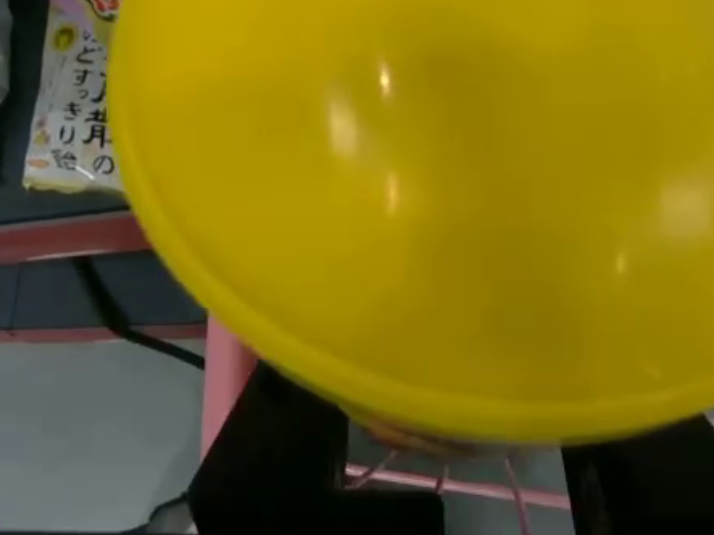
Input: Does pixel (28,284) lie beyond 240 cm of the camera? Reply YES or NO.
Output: NO
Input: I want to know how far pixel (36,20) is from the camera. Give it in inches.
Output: 21.8 in
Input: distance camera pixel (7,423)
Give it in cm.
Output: 111.4 cm
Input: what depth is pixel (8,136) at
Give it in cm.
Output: 53.7 cm
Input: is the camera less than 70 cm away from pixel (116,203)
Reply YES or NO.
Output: YES
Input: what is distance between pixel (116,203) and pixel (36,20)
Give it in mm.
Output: 235 mm
